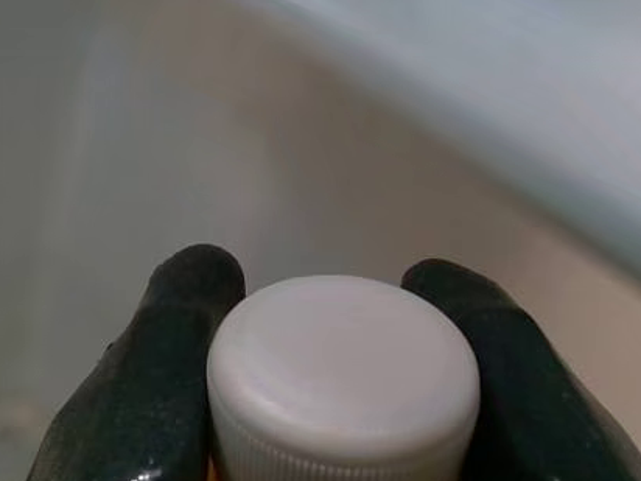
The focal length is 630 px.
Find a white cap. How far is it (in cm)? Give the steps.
Pixel: (344, 380)
Endpoints: (212, 408), (475, 418)
Apparent size = √((475 − 212)² + (418 − 408)²) = 263 px
True size ≈ 2.5 cm
Depth = focal length × true size ÷ apparent size = 630 × 2.5 ÷ 263 = 6.0 cm
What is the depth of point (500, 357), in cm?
6.7
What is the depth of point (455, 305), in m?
0.077
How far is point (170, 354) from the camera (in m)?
0.067
